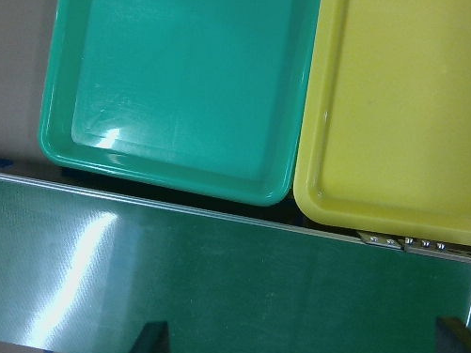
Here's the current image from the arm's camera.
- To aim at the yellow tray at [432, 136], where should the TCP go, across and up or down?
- Right: 6.0 in, up: 2.4 in.
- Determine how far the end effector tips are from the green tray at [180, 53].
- 13.4 in.
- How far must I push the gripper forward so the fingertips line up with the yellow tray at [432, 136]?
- 11.2 in.
